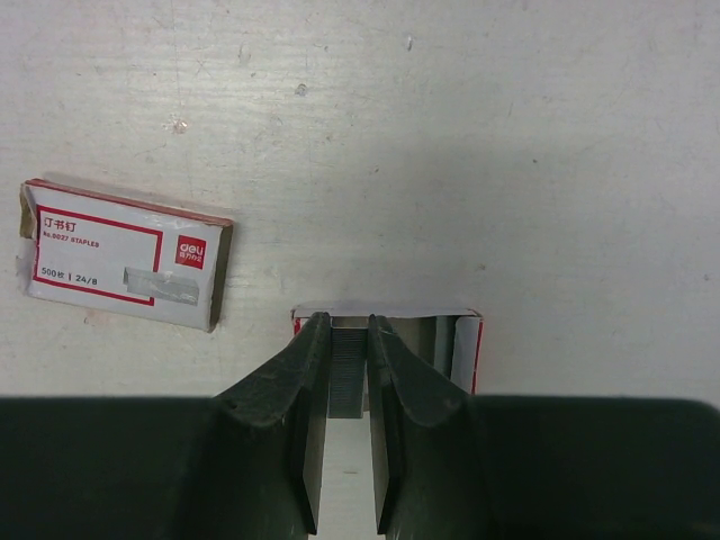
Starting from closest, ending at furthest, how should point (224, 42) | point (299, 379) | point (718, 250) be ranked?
point (299, 379) → point (224, 42) → point (718, 250)

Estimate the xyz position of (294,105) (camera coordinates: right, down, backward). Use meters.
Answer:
(-0.021, -0.055, -0.148)

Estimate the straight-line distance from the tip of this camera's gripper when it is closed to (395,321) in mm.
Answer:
21

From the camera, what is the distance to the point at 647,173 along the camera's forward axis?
156 millimetres

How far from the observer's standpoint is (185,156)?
0.497 ft

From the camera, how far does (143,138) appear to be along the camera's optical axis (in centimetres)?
15.0

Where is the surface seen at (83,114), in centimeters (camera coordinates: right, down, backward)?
(-9.2, -5.2, -14.8)

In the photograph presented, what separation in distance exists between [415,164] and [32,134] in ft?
0.431

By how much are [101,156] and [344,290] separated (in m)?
0.096

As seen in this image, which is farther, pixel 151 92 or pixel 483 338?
pixel 483 338

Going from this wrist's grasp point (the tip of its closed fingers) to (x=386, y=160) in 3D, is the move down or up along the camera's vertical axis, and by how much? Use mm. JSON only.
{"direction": "up", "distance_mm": 56}

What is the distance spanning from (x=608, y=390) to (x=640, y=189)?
0.080 meters

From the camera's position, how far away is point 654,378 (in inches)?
6.91

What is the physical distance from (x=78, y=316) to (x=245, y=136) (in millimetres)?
93

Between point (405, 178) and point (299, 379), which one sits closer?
point (299, 379)

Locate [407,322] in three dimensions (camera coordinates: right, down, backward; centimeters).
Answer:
(1.8, 2.0, -16.2)

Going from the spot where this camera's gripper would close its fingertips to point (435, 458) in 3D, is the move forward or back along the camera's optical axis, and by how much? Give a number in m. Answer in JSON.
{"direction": "back", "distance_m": 0.103}

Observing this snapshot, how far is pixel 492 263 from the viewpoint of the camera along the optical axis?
163mm

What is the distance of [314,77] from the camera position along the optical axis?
0.480 ft

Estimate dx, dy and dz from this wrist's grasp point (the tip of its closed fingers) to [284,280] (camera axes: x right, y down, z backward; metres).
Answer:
(-0.024, -0.014, -0.013)

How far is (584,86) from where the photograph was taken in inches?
5.85

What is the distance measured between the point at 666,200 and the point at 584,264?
3.6 centimetres

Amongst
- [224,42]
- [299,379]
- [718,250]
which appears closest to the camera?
[299,379]

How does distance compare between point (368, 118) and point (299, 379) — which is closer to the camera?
point (299, 379)

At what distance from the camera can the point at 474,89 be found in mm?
148

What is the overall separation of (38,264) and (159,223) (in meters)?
0.045

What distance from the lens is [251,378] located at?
89 millimetres
